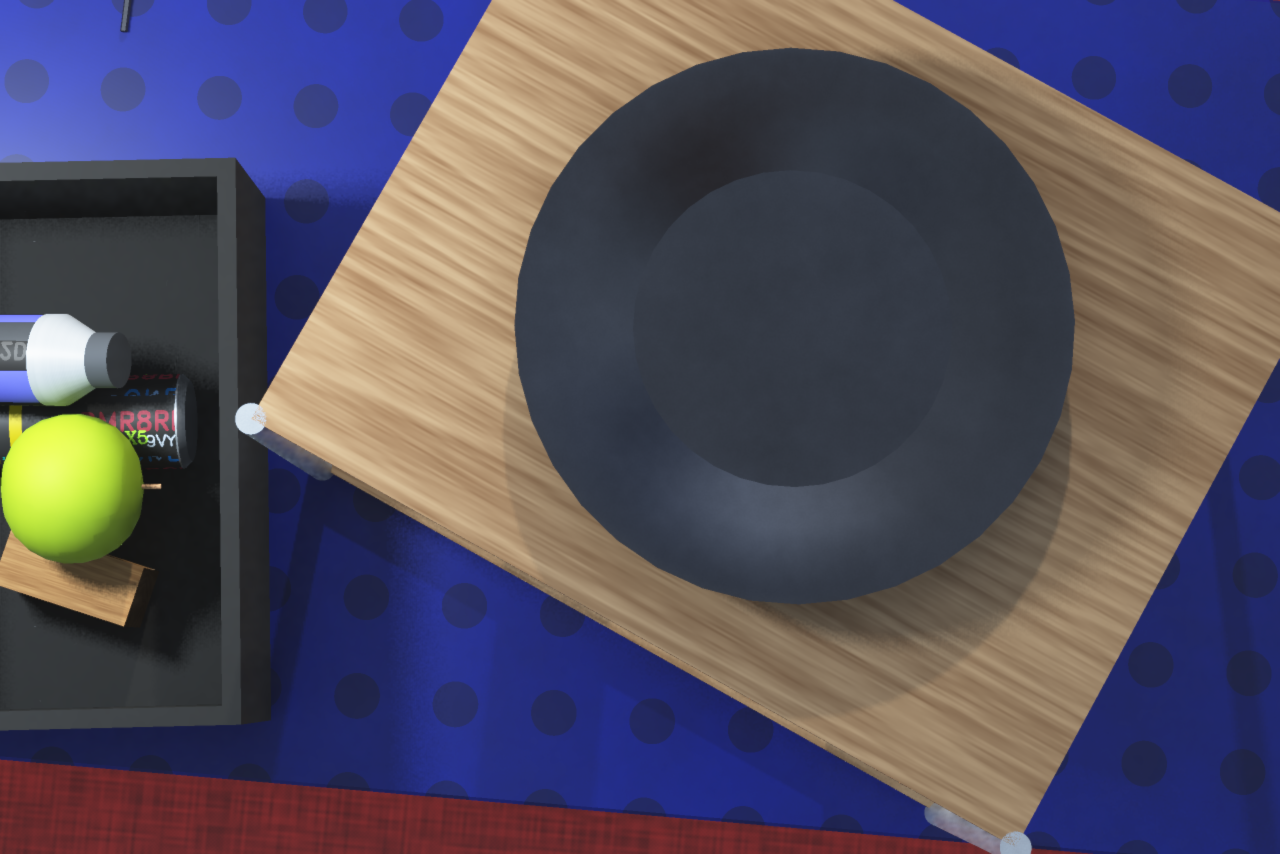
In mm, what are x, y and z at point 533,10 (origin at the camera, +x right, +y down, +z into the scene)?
(-50, -195, 1236)

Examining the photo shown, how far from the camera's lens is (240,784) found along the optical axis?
2.097m

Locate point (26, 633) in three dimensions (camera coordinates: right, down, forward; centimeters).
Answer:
(-34.8, 11.7, 150.0)

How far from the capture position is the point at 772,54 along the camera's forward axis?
3.987ft

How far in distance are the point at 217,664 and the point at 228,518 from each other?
141 millimetres

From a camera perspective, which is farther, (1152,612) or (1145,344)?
(1152,612)

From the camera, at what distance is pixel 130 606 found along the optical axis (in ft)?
4.767

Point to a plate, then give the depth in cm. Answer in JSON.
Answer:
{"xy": [794, 326], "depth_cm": 122.0}

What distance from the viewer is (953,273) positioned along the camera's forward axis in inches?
48.07

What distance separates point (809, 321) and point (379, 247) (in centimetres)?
20.2

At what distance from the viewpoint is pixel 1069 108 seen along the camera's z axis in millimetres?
1234

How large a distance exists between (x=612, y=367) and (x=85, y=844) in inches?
40.93

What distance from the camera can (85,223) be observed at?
59.93 inches

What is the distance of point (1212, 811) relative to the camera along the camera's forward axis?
1500 mm

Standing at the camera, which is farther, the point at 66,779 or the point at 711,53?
the point at 66,779

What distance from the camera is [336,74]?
5.035 feet

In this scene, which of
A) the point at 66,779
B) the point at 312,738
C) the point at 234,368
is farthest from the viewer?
the point at 66,779

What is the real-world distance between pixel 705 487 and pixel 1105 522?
0.185 metres
